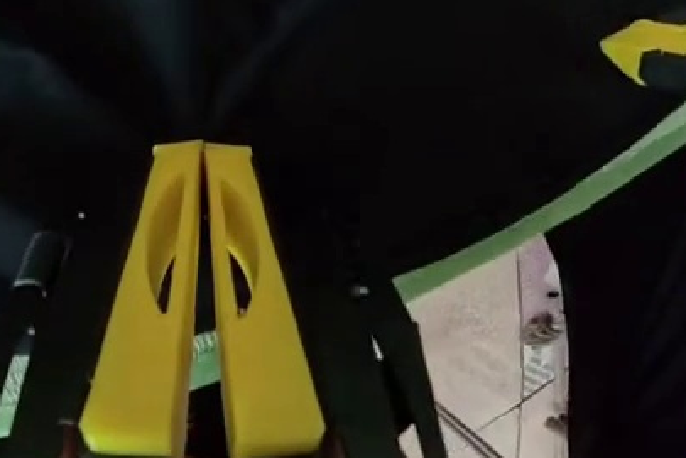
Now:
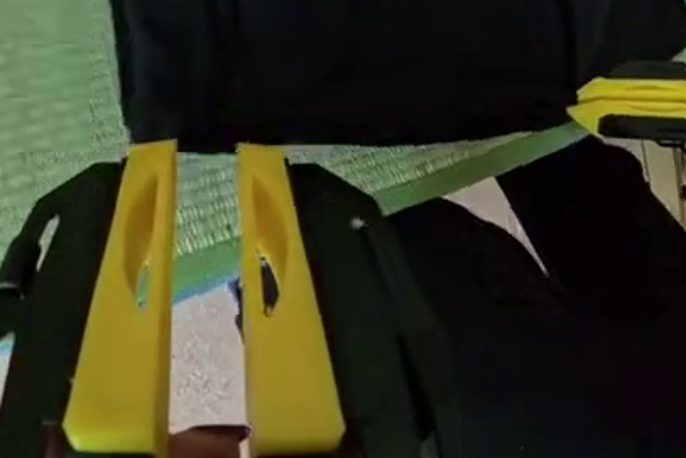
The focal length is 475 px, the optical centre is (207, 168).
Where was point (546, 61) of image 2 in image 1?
[414, 162]
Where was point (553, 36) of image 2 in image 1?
[444, 107]
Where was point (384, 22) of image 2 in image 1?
out of view
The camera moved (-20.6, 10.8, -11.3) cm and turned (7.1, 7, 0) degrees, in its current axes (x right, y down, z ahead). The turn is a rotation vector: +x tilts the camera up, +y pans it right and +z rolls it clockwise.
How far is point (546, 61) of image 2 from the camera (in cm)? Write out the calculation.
Same point in image 1: (414, 162)
Lens distortion: too large to triangulate
Depth ~ 32.0 cm
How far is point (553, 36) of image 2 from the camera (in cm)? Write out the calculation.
Same point in image 1: (444, 107)
Lens distortion: too large to triangulate
Depth ~ 32.7 cm
